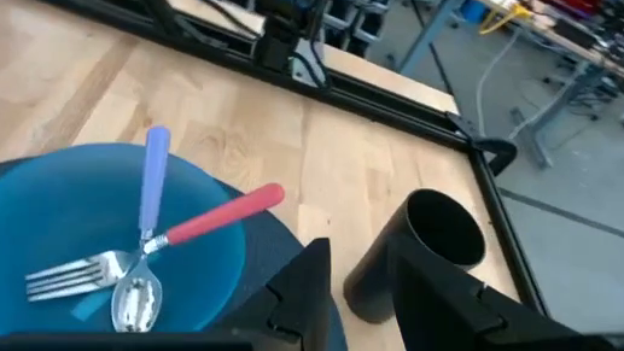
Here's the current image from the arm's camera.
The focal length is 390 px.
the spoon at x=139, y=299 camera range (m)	0.29
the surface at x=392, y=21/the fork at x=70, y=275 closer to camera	fork at x=70, y=275
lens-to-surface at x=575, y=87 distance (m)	2.54
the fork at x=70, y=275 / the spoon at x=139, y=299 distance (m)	0.05
